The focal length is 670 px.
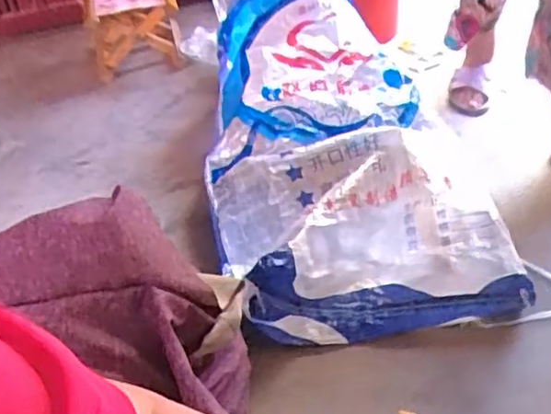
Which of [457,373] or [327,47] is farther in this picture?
[327,47]

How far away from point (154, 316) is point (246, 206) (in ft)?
1.41

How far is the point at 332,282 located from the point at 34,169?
76.4cm

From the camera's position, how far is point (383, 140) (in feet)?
3.97

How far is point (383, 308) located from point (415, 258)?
0.11 m

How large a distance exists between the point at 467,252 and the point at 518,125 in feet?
1.60

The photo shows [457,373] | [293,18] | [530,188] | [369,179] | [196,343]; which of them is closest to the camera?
[196,343]

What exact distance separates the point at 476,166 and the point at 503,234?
14.60 inches

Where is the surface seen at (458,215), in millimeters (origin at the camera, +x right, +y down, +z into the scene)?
(300, 15, 1094)

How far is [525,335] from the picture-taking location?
1.00 m

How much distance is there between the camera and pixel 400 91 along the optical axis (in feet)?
4.44

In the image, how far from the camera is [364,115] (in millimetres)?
1293

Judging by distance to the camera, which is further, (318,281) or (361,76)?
(361,76)

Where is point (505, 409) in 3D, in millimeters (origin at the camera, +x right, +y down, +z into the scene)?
(316, 279, 912)

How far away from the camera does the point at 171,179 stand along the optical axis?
4.814 feet

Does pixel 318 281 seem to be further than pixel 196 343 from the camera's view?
Yes

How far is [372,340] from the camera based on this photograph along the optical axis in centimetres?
101.4

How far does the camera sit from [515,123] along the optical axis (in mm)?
1430

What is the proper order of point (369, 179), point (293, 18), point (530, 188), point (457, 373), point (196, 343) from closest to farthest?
point (196, 343) < point (457, 373) < point (369, 179) < point (530, 188) < point (293, 18)

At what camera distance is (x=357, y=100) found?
1.31 metres

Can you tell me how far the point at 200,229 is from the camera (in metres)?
1.30

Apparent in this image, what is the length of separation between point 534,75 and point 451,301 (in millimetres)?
496

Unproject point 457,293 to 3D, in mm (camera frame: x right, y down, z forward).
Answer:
(281, 134, 1026)
